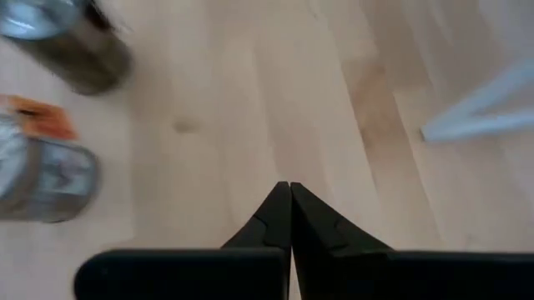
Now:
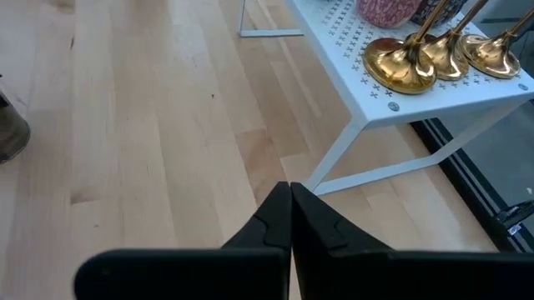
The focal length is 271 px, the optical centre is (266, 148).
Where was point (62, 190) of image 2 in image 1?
[168, 119]
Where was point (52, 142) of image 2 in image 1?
[153, 70]
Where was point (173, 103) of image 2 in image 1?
[269, 24]
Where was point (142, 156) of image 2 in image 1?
[240, 86]
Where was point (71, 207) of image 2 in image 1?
[178, 140]
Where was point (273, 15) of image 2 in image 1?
out of view
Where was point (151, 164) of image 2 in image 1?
[250, 95]
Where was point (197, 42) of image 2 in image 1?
out of view
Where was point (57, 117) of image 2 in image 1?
[155, 42]
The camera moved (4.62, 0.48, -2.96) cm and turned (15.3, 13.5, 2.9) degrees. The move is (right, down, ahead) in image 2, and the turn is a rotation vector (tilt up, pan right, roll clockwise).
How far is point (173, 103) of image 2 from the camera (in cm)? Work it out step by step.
In image 1: (269, 24)
Lens distortion: small
Without the rotation = (269, 24) rotated by (-15.3, -13.5, -2.9) degrees = (202, 103)
Shift in x = 202 - 173 = 29 px
Pixels from centre = 202 - 266 = -64 px
Depth = (focal length * move right - pixels from centre * move ahead) / shift = (271 * 4.62 - (-64) * (-2.96)) / 29 = (1252.02 - 189.44) / 29 = 1062.58 / 29 = 36.6 cm
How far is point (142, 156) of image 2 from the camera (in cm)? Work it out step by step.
In image 1: (240, 86)
Lens distortion: small
Without the rotation = (240, 86) rotated by (-15.3, -13.5, -2.9) degrees = (173, 162)
Shift in x = 173 - 142 = 31 px
Pixels from centre = 173 - 266 = -93 px
Depth = (focal length * move right - pixels from centre * move ahead) / shift = (271 * 4.62 - (-93) * (-2.96)) / 31 = (1252.02 - 275.28) / 31 = 976.74 / 31 = 31.5 cm
